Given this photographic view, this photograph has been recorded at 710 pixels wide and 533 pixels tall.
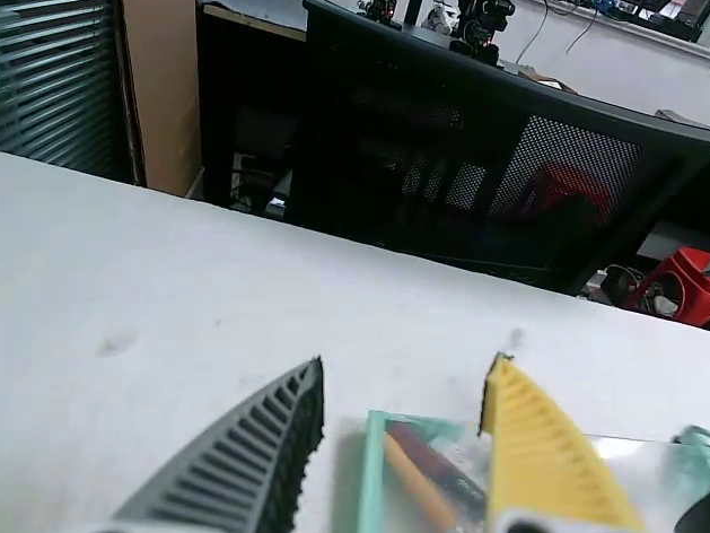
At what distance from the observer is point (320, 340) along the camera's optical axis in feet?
1.289

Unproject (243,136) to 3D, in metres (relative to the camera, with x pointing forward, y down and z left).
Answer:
(1.680, -0.428, 0.367)

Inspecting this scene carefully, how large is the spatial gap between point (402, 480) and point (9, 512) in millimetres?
202

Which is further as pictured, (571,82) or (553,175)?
(571,82)

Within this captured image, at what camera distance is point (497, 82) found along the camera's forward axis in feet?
1.612

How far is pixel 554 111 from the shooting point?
508mm

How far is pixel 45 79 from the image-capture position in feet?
2.693

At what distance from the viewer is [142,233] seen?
0.454 meters

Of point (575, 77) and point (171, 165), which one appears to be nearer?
point (171, 165)

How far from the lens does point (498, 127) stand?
53.5cm

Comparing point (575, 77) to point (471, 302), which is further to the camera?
point (575, 77)

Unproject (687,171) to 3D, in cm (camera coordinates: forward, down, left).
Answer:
(54.8, -10.2, -35.7)

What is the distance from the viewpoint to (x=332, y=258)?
494 millimetres

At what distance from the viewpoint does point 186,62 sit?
4.298ft

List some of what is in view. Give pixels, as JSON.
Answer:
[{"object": "black mesh chair", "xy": [537, 165]}]

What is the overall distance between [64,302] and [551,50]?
1.976 metres

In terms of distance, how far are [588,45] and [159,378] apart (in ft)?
6.731

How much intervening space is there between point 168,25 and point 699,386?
118.5 centimetres
